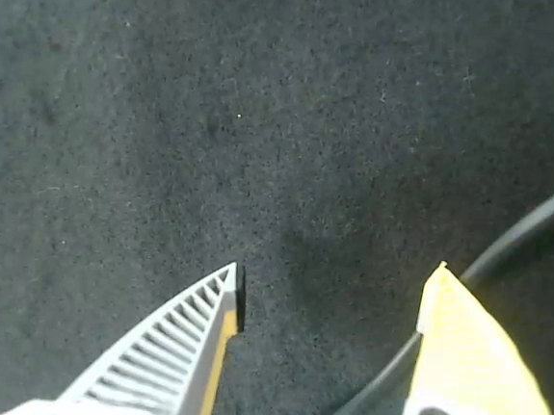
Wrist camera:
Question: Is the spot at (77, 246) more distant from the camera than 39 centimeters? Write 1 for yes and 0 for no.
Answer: 0

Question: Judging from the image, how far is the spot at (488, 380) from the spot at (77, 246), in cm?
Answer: approximately 17.2 centimeters

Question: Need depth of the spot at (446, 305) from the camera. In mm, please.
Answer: approximately 118 millimeters

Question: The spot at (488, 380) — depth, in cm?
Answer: approximately 9.0 centimeters

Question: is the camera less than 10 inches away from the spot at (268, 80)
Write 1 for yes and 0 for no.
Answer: 1

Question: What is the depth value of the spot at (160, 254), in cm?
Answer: approximately 18.4 centimeters

